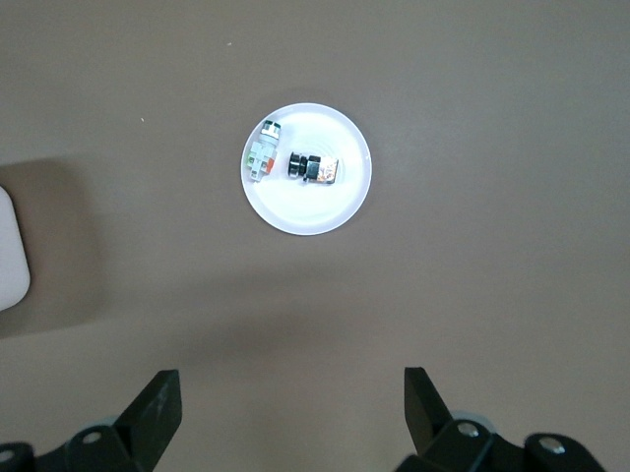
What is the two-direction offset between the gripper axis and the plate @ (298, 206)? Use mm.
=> The sideways and vertical offset from the gripper's axis to the plate @ (298, 206) is 12 millimeters left and 58 millimeters up.
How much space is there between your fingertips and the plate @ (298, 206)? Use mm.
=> The plate @ (298, 206) is 407 millimeters away.
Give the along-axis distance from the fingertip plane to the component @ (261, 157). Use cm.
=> Something like 37.2 centimeters.
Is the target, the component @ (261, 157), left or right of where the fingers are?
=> From what I can see, left.
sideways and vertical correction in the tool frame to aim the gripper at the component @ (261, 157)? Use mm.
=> The gripper should go 62 millimeters left and 126 millimeters up.
